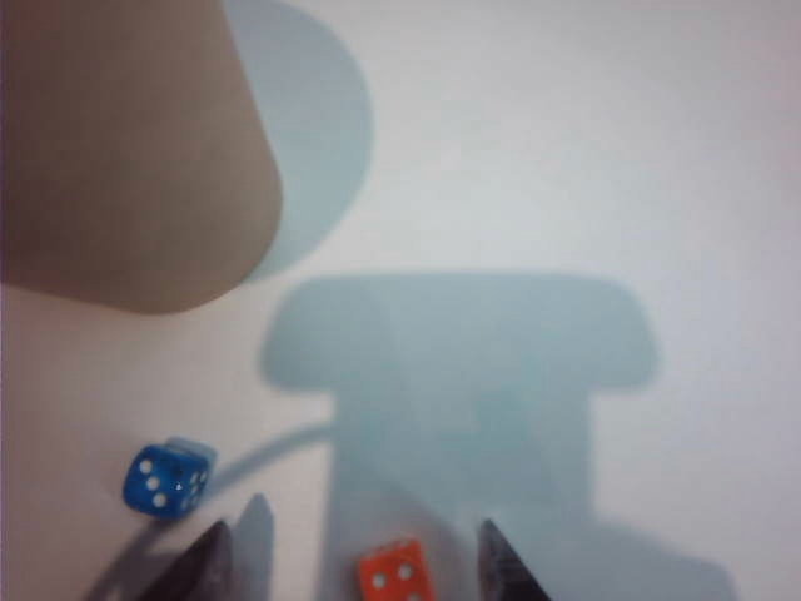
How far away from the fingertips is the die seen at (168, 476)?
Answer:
4.1 centimeters
